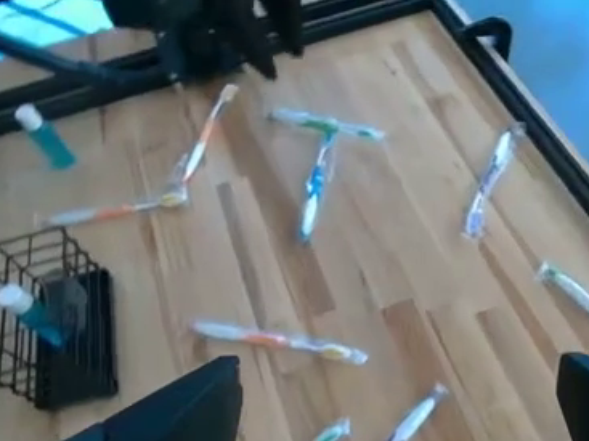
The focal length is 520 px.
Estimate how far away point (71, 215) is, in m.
0.661
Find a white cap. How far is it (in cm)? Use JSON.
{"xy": [16, 300], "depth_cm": 48.8}
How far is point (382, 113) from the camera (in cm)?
72.2
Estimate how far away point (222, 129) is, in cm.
72.5
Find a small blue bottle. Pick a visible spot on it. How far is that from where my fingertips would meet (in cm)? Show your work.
Where the fingertips would meet: pixel (411, 371), depth ≈ 10.9 cm
Small blue bottle: pixel (37, 125), depth ≈ 64.6 cm
Forward = object depth − fingertip depth = 64.6 − 10.9 = 53.7 cm
Right of the fingertips ≈ -41.7 cm
Down from the fingertips ≈ -21.6 cm
Distance = √(forward² + right² + down²) = √(53.7² + (-41.7)² + (-21.6)²) = 71.3 cm
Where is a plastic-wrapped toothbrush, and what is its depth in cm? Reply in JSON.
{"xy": [551, 275], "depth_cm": 57.6}
